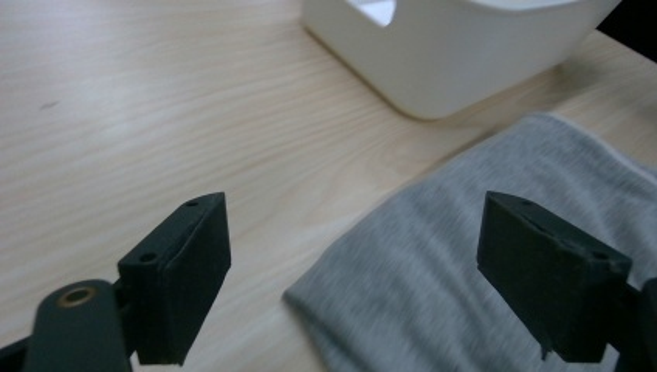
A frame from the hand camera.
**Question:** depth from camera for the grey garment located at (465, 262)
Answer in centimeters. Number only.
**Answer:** 19.4

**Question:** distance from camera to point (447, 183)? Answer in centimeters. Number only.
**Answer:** 22.6

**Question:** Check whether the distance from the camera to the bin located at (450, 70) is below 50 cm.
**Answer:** yep

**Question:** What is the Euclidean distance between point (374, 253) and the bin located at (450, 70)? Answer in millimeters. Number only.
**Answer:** 136

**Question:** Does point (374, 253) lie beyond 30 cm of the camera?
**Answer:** nope

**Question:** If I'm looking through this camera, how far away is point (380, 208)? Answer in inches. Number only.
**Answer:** 8.1

